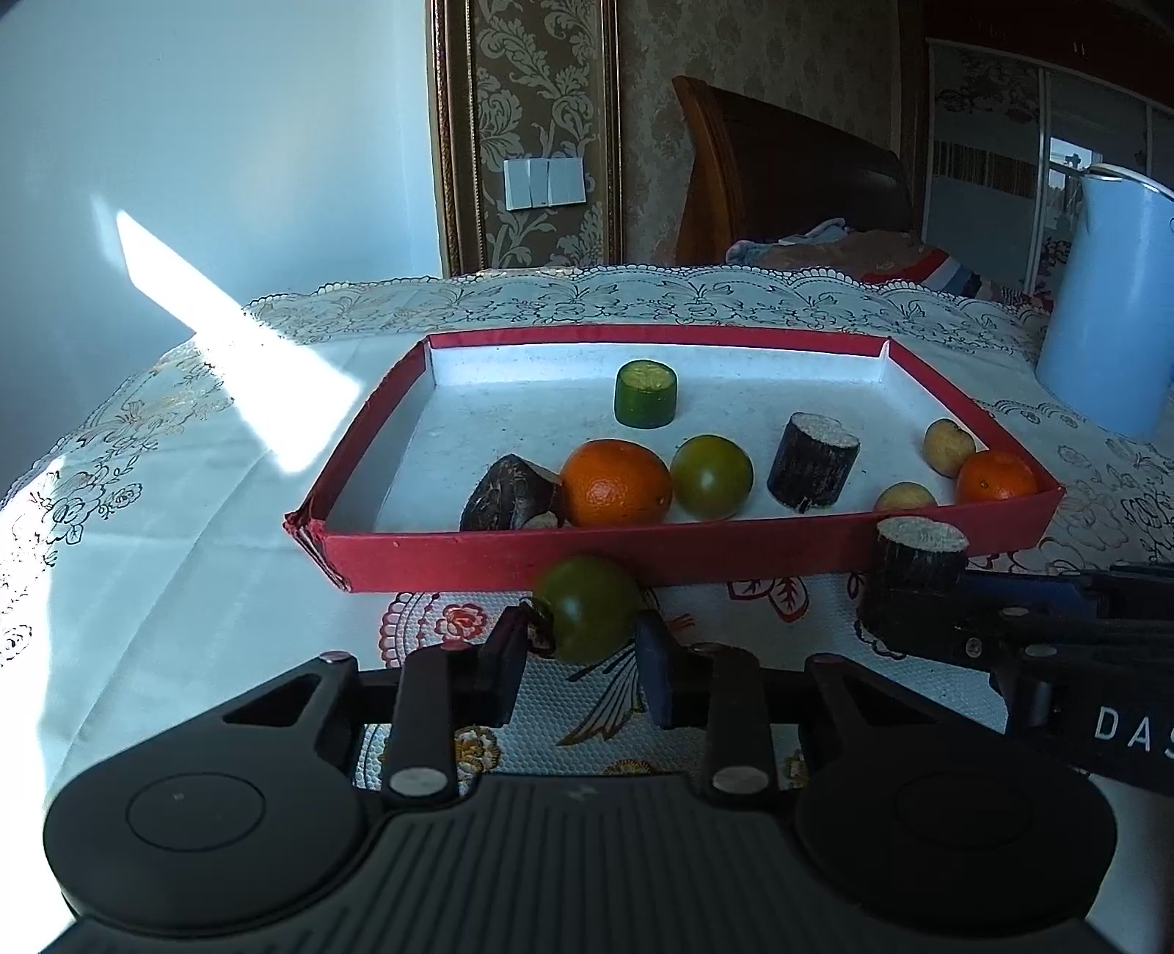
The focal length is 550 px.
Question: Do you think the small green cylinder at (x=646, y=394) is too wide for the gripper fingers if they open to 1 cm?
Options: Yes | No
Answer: Yes

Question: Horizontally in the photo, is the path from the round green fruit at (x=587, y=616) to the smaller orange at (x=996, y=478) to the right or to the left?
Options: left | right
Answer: right

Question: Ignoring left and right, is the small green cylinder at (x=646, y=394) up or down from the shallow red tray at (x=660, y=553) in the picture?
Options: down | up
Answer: up

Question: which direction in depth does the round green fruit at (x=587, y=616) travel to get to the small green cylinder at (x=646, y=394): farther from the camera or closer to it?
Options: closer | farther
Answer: farther

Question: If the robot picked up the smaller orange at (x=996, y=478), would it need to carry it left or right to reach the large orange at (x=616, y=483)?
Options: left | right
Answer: left

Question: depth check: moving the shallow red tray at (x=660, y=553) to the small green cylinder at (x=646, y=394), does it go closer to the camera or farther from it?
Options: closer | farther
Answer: farther

